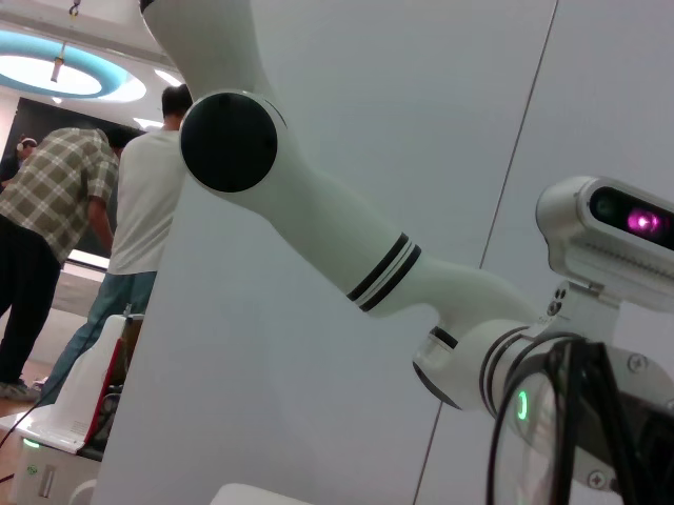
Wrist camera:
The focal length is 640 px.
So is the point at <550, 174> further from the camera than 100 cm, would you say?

No

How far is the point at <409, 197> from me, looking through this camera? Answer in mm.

That's 716 mm.

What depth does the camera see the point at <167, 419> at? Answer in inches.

Looks like 28.7 in.

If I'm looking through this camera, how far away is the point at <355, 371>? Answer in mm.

About 725 mm.

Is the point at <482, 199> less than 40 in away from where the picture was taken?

Yes

